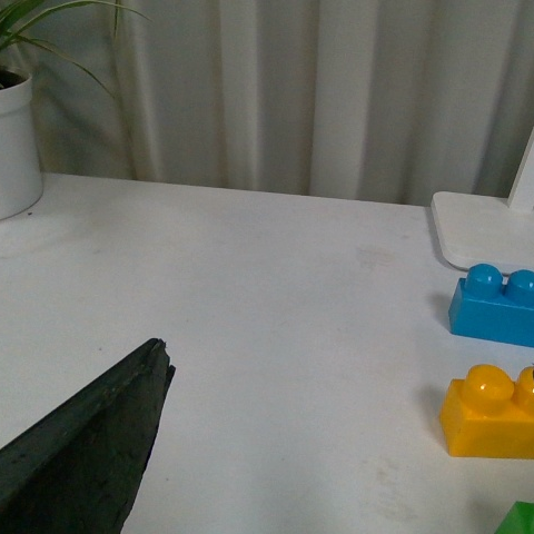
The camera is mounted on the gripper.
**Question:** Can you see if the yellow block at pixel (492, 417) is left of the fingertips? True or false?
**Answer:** false

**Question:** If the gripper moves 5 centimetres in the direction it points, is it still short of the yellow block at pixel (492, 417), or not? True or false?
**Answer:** true

